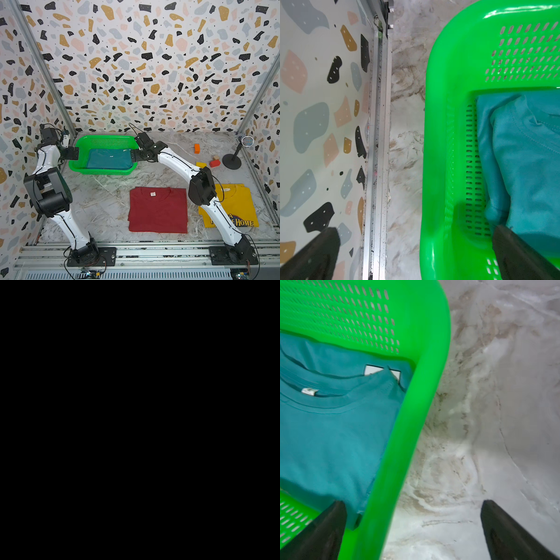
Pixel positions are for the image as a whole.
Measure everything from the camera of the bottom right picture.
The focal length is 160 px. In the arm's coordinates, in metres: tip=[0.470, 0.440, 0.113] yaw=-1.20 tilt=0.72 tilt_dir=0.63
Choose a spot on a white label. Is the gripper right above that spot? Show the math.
White label: pixel (370, 370)
Where the gripper would land: (432, 485)
Error right in the image ≈ -0.069 m
Error up in the image ≈ 0.126 m
Image right, in the arm's axes = (cos(yaw), sin(yaw)) = (cos(-1.20), sin(-1.20)) = (0.362, -0.932)
Image up, in the arm's axes = (-sin(yaw), cos(yaw)) = (0.932, 0.362)
Move = error right · image right + error up · image up = -0.069 · (0.362, -0.932) + 0.126 · (0.932, 0.362) = (0.092, 0.110) m
New position = tip + move = (0.470, 0.440) + (0.092, 0.110) = (0.562, 0.550) m
Distance to move = √(0.092² + 0.110²) = 0.143 m
Lined up (within 0.02 m)? 0.143 ≥ 0.02, so no
